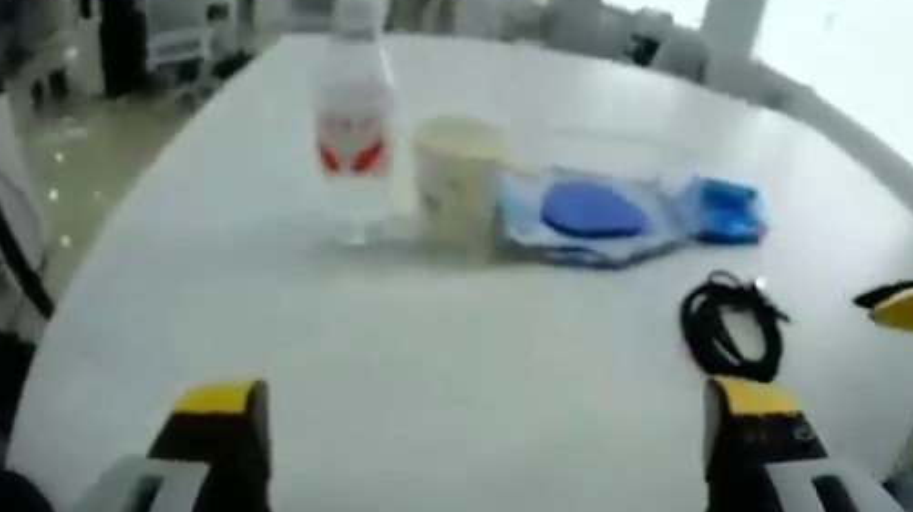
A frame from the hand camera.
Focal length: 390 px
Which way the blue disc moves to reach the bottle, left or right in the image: left.
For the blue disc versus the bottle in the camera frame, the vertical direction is down.
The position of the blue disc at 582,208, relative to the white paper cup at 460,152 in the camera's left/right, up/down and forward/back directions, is 10.5 centimetres right, 3.2 centimetres down and 9.6 centimetres forward.
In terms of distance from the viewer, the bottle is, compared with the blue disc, closer.
